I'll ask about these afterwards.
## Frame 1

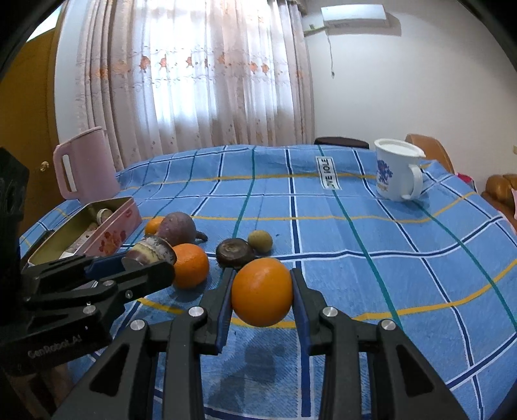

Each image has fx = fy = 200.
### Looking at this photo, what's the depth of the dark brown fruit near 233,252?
0.188m

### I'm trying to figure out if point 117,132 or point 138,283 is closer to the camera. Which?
point 138,283

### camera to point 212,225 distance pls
0.271m

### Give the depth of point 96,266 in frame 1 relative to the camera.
0.111m

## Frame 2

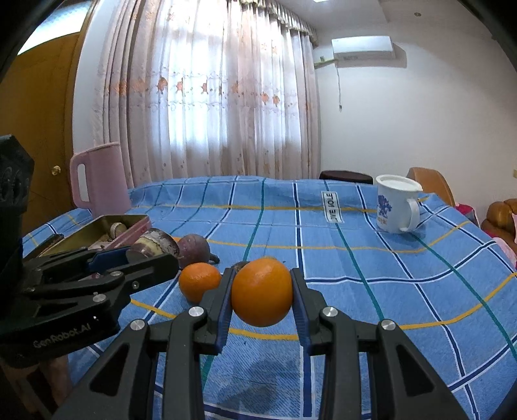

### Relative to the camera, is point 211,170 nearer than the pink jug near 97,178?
no

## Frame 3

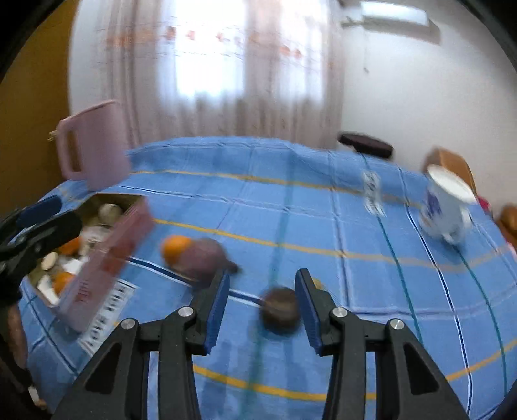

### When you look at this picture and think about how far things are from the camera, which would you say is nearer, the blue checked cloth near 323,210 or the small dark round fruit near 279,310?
the small dark round fruit

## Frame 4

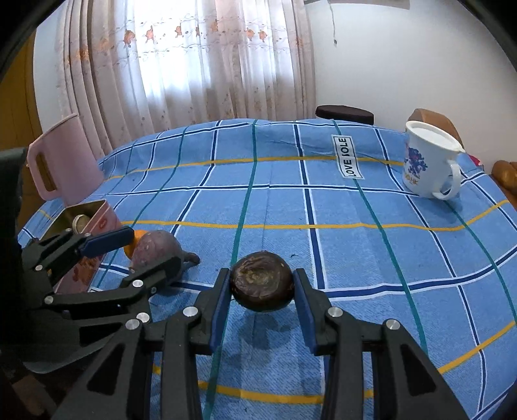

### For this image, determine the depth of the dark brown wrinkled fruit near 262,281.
0.108m

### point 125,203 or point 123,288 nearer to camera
point 123,288

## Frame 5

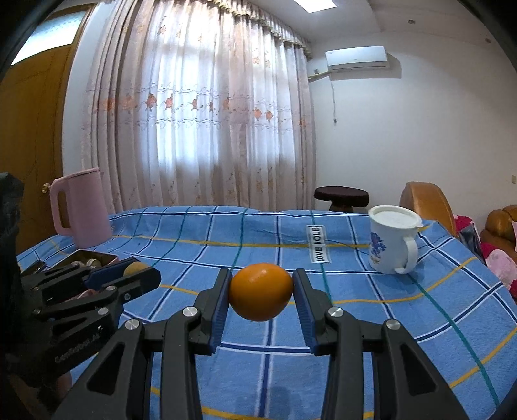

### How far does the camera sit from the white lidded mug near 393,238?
0.255m

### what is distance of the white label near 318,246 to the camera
0.374m

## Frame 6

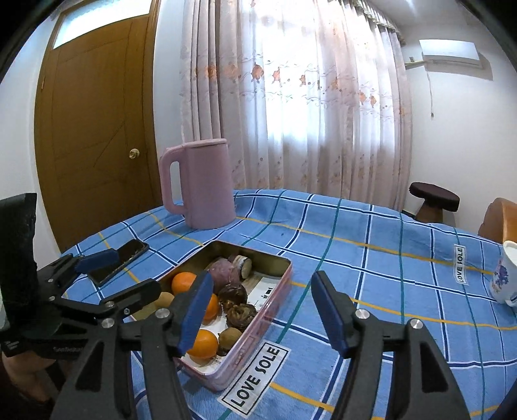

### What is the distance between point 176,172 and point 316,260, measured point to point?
0.876m

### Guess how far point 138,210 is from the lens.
1.003m

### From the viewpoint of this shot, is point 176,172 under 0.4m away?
no

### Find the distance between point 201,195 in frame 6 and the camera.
0.455m

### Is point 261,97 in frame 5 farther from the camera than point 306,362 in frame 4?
yes

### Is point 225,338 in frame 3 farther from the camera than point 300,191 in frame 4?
no

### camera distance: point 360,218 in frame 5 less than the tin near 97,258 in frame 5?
no

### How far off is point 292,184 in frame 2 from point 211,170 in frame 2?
1.102m

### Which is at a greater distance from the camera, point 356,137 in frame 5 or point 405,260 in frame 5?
point 356,137 in frame 5

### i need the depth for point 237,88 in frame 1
1.315m

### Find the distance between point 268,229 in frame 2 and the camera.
0.355m

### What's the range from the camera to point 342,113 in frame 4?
1.553m

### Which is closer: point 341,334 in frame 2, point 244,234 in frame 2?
point 341,334 in frame 2

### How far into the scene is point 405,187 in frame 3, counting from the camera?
0.308m

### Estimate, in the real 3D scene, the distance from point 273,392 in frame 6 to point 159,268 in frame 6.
0.289m

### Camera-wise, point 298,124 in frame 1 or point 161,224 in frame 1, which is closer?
point 161,224 in frame 1

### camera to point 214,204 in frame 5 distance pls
1.506m

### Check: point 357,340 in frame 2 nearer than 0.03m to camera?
no

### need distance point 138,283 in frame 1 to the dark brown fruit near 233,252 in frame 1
0.103m

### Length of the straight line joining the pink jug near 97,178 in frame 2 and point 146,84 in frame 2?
0.905m

